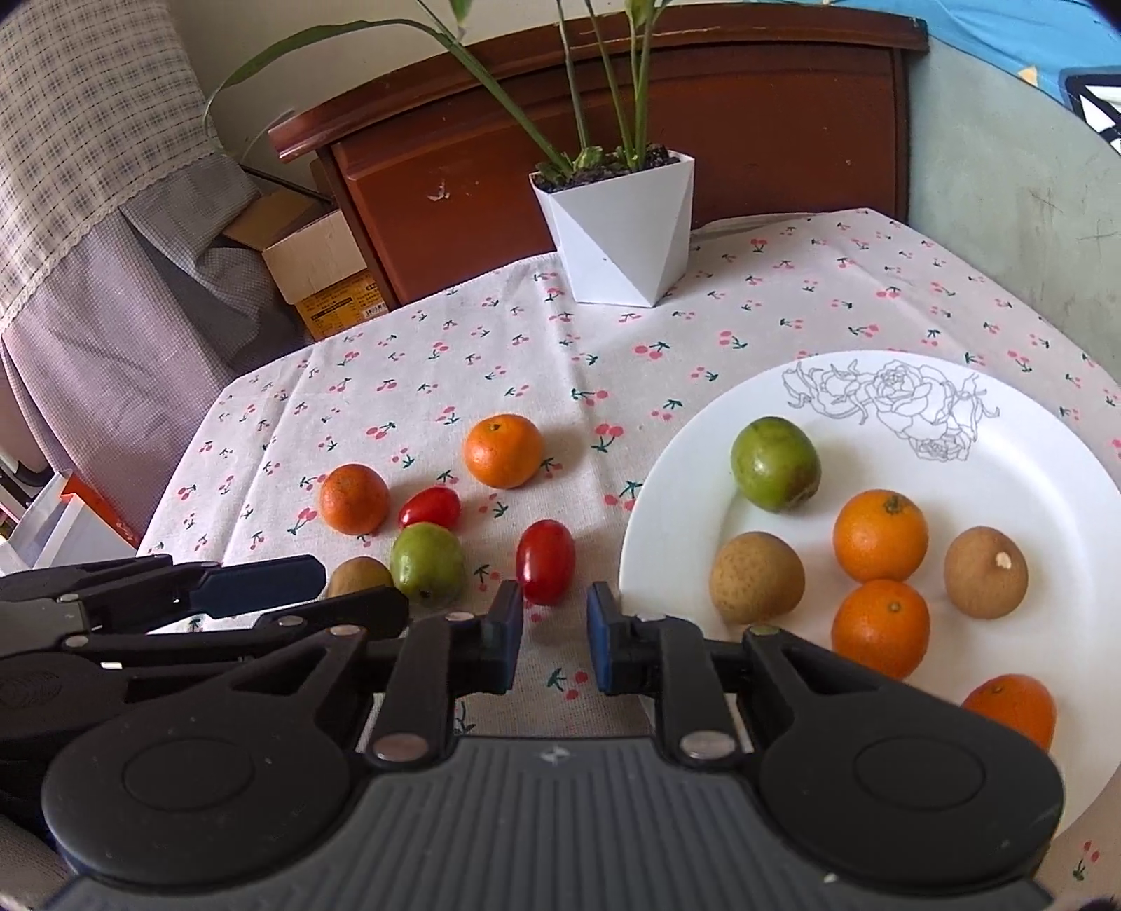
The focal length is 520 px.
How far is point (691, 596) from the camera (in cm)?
15.5
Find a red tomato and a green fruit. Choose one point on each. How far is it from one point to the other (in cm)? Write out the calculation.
Red tomato: pixel (545, 561), depth ≈ 17.2 cm
Green fruit: pixel (775, 463), depth ≈ 15.7 cm
Offset in the image plane ≈ 8.1 cm
Depth offset = 17.2 - 15.7 = 1.5 cm
Straight-line distance = sqrt(offset in the image plane^2 + depth offset^2) = sqrt(8.1^2 + 1.5^2) = 8.2 cm
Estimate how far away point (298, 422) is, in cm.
30.9
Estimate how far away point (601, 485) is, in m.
0.210
